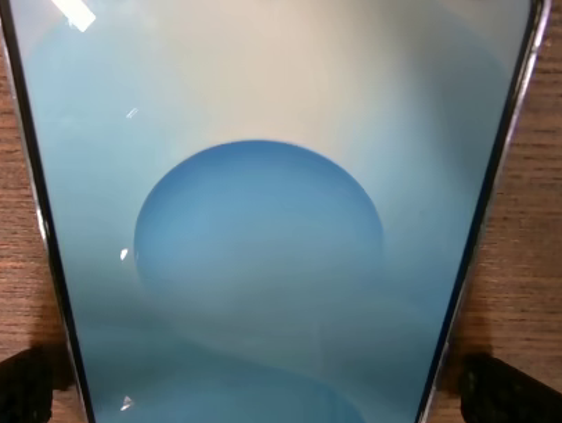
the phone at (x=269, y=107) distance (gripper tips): 5.8 cm
